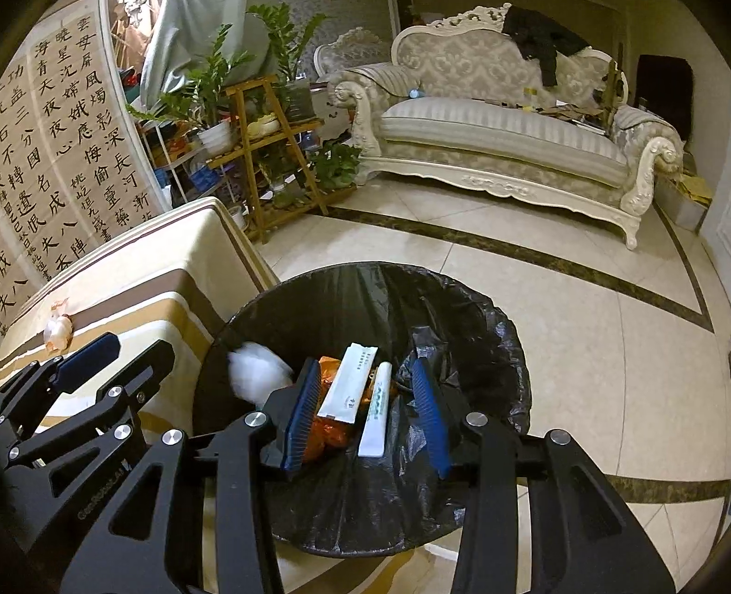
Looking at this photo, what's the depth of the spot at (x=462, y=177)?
~128.5 centimetres.
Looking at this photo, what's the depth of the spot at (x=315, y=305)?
~30.6 centimetres.
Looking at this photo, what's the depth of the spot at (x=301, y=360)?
~31.1 centimetres.
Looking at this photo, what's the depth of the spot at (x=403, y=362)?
~27.8 centimetres.
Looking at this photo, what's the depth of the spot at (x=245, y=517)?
~4.2 centimetres.
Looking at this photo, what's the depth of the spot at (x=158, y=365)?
~11.1 centimetres.
